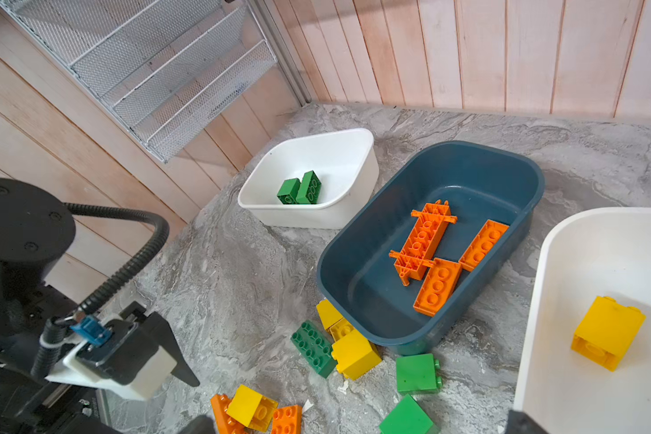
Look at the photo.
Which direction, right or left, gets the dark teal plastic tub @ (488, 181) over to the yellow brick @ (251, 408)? left
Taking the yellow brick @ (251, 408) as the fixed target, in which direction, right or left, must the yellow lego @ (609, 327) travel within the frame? left
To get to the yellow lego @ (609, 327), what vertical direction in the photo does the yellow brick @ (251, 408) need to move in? up
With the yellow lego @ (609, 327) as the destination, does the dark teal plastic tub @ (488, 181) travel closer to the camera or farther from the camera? closer
